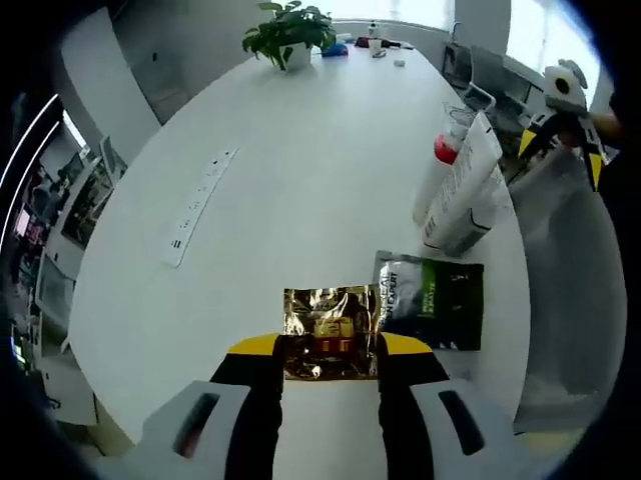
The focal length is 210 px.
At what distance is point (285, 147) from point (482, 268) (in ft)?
1.314

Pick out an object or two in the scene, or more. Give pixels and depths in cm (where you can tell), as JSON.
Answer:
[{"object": "crinkled gold foil sachet", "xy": [332, 330]}, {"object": "white oval table", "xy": [301, 190], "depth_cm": 33.0}]

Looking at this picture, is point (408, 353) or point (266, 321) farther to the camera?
point (266, 321)

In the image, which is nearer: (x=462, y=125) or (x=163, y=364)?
(x=462, y=125)

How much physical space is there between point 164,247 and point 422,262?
17.02 inches

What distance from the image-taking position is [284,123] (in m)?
0.436

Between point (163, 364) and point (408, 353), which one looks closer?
point (408, 353)

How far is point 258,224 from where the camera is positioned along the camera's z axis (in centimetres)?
31.1

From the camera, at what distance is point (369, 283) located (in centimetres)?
24.8

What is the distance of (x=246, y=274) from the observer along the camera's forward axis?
27.6 centimetres

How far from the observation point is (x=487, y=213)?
160 mm

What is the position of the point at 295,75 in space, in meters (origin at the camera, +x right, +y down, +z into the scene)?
(-0.108, -0.621, 0.616)

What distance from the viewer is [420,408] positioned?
0.044 m

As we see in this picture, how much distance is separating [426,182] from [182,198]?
17.46 inches

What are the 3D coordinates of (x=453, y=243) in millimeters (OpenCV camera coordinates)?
(155, 4, 222)

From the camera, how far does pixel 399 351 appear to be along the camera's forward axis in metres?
0.085

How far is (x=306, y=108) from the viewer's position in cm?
46.1

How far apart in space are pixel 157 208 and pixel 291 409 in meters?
0.477
